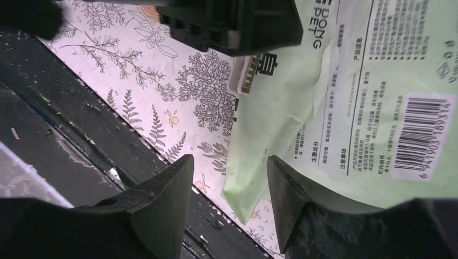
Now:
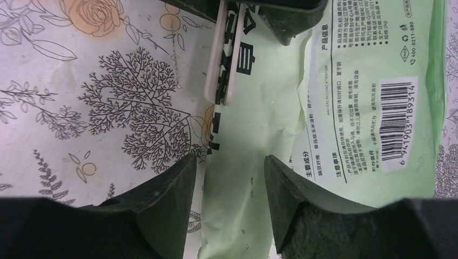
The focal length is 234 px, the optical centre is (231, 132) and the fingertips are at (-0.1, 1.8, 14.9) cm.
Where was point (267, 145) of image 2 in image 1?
[278, 128]
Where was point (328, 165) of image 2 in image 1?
[334, 157]
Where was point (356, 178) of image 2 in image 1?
[358, 174]
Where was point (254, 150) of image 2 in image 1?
[268, 130]
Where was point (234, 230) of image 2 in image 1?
[246, 180]
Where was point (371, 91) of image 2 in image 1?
[397, 102]
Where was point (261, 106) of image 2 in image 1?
[281, 98]
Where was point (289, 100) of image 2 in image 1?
[304, 96]
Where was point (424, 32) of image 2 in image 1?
out of view
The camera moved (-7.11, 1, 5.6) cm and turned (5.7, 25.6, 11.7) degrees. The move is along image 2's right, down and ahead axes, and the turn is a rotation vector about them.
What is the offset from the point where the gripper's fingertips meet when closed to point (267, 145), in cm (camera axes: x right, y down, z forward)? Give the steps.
In image 1: (278, 128)
Lens distortion: small
Without the rotation = (278, 128) rotated by (-5.7, -25.6, -11.7) degrees = (173, 153)
Disparity in x = 173 - 267 = -94 px
Pixels from centre = 173 - 231 = -58 px
Depth = (focal length × move right - pixels from centre × move ahead) / disparity = (234 × (-7.11) - (-58) × 5.6) / (-94) = (-1663.74 - (-324.8)) / (-94) = -1338.94 / (-94) = 14.2 cm
Right of the camera = (x - centre x) × depth / focal length = (267 - 231) × 14.2 / 234 = 2.2 cm
Down from the camera = (y - centre y) × depth / focal length = (145 - 132) × 14.2 / 234 = 0.8 cm
From the fingertips = (right, down, depth) - fingertips = (2.2, 0.8, 14.2) - (-0.1, 1.8, 14.9) = (2.3, -1.0, -0.7) cm
Between the fingers? maybe
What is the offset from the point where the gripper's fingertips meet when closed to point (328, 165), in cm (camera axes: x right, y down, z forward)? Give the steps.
In image 1: (334, 157)
Lens distortion: small
Without the rotation = (334, 157) rotated by (-5.7, -25.6, -11.7) degrees = (229, 168)
Disparity in x = 229 - 328 = -99 px
Pixels from centre = 229 - 231 = -2 px
Depth = (focal length × move right - pixels from centre × move ahead) / disparity = (234 × (-7.11) - (-2) × 5.6) / (-99) = (-1663.74 - (-11.2)) / (-99) = -1652.54 / (-99) = 16.7 cm
Right of the camera = (x - centre x) × depth / focal length = (328 - 231) × 16.7 / 234 = 6.9 cm
Down from the camera = (y - centre y) × depth / focal length = (165 - 132) × 16.7 / 234 = 2.4 cm
From the fingertips = (right, down, depth) - fingertips = (6.9, 2.4, 16.7) - (-0.1, 1.8, 14.9) = (7.0, 0.6, 1.8) cm
Between the fingers? no
